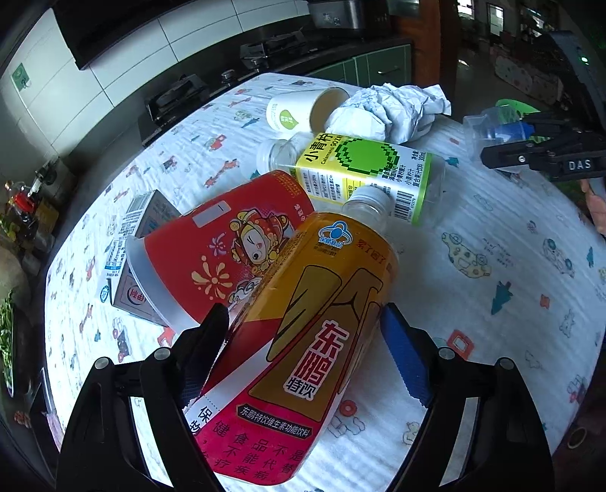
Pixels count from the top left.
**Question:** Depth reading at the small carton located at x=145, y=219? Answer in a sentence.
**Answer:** The camera's distance to the small carton located at x=145, y=219 comes out to 16 centimeters.

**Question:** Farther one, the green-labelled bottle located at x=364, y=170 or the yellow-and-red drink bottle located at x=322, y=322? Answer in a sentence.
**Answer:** Measured from the camera, the farther of the green-labelled bottle located at x=364, y=170 and the yellow-and-red drink bottle located at x=322, y=322 is the green-labelled bottle.

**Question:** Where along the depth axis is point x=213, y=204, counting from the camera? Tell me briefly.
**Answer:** Measured from the camera, point x=213, y=204 is 13 centimeters away.

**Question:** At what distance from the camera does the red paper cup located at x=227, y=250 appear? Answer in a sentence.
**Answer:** From where the picture was taken, the red paper cup located at x=227, y=250 is about 12 centimeters away.

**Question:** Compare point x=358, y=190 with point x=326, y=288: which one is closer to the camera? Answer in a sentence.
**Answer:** From the camera's viewpoint, the closer of point x=358, y=190 and point x=326, y=288 is point x=326, y=288.

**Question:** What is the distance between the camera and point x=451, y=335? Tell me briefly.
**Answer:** The image puts point x=451, y=335 at a depth of 13 centimeters.

